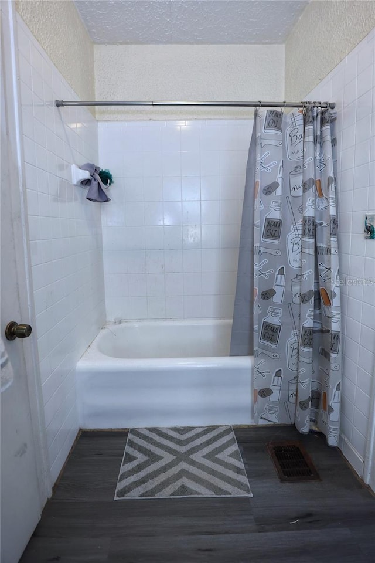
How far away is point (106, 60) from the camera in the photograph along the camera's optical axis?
217 centimetres

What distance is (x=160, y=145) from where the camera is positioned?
2266 millimetres

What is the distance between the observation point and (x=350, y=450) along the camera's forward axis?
1.47 metres

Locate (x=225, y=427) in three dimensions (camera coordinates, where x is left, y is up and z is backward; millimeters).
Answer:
(-238, -904, -1748)

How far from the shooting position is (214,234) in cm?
237

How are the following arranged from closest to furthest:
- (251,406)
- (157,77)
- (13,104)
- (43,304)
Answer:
(13,104), (43,304), (251,406), (157,77)

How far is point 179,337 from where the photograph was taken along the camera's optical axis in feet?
7.84

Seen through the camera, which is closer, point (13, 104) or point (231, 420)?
point (13, 104)

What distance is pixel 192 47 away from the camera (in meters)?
2.18

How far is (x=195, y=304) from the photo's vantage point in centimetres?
245

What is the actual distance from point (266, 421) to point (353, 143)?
163cm

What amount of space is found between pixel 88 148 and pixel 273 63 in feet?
5.26

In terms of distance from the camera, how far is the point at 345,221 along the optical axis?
1484 mm

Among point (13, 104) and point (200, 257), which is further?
point (200, 257)

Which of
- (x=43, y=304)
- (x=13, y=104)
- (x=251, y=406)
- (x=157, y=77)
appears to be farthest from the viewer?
(x=157, y=77)

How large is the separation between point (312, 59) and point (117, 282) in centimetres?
208

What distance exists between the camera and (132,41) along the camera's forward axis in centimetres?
213

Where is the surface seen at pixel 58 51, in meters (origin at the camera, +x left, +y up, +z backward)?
(0.68, 1.22, -1.49)

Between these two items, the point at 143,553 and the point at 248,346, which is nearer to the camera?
the point at 143,553

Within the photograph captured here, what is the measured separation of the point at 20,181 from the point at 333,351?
1.66 meters

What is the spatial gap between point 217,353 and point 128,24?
8.20ft

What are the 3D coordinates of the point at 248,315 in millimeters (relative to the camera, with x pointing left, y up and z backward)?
(-371, -204, -1705)

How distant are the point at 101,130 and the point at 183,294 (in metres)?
1.48
